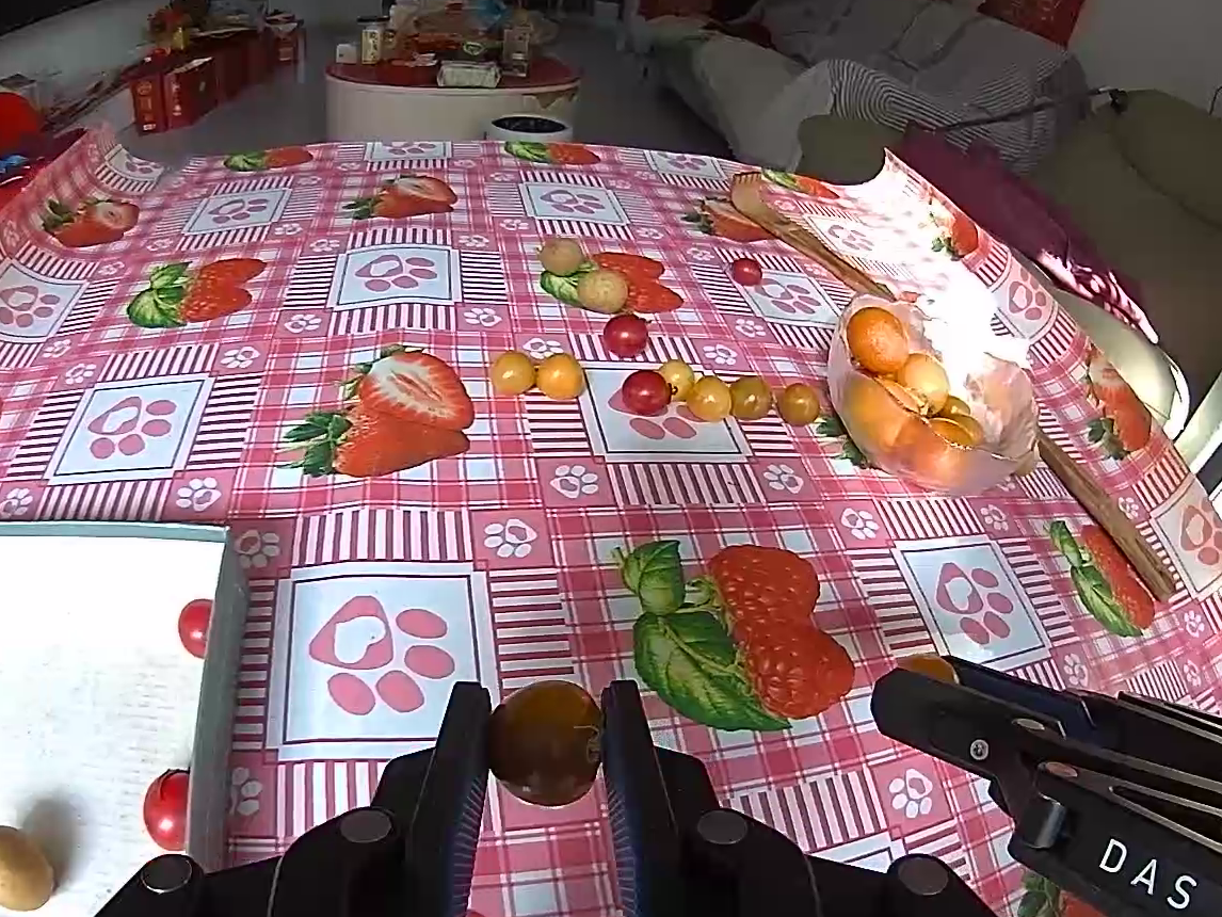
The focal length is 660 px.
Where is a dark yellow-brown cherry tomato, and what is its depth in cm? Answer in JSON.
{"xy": [546, 744], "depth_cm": 11.3}
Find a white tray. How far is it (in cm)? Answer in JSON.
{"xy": [7, 581], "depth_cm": 19.4}
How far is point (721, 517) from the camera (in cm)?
26.8
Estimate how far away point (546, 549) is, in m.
0.247
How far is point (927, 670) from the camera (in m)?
0.157
